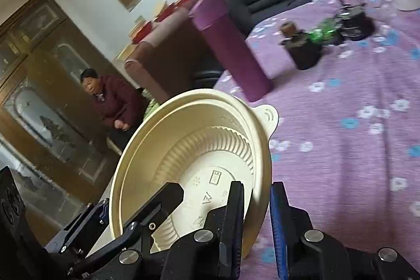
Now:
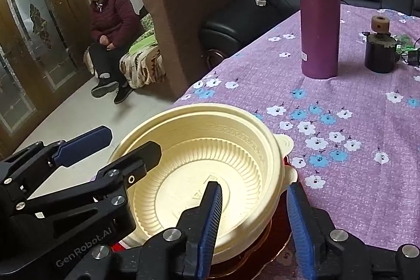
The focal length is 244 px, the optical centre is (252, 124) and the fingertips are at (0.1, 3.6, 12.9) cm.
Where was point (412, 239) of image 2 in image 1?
[335, 206]
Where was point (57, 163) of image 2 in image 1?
[105, 220]
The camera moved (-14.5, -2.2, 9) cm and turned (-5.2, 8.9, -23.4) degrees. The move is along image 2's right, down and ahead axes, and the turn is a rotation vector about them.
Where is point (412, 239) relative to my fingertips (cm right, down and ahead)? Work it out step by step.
Same point in image 1: (335, 206)
Lens distortion: too large to triangulate
Estimated depth ~ 18.4 cm
Right of the camera ~ 16.0 cm
Down from the camera ~ 11.4 cm
Offset = (right, down, depth) - fingertips = (16.0, 11.4, 18.4) - (0.1, 3.6, 12.9) = (15.9, 7.8, 5.5) cm
Between the fingers? no
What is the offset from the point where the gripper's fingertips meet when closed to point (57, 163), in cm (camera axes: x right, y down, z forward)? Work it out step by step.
Same point in image 1: (105, 220)
Lens distortion: too large to triangulate
Estimated depth ~ 14.0 cm
Right of the camera ~ -14.8 cm
Down from the camera ~ 2.9 cm
Offset = (right, down, depth) - fingertips = (-14.8, 2.9, 14.0) - (0.1, 3.6, 12.9) = (-14.9, -0.7, 1.1) cm
Between the fingers? no
